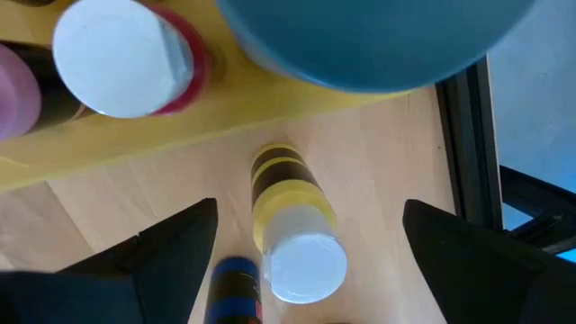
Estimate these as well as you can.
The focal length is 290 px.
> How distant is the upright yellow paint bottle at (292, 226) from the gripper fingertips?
1.7 centimetres.
